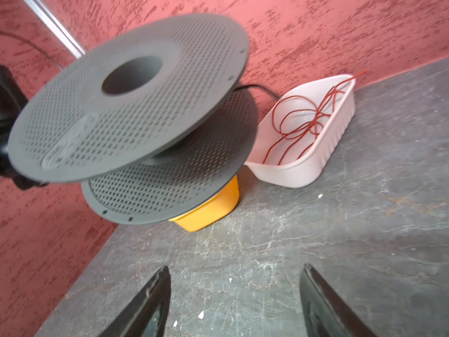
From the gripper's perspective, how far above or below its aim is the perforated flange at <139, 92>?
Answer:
7.0 centimetres up.
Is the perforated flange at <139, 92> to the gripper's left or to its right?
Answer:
Left.
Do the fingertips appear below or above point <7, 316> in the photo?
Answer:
Above.
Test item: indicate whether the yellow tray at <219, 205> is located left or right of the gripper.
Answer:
Left.
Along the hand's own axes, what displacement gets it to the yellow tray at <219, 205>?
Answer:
2.1 centimetres left, 13.9 centimetres down, 23.5 centimetres forward.
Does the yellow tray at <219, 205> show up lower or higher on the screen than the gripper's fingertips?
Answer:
Higher.
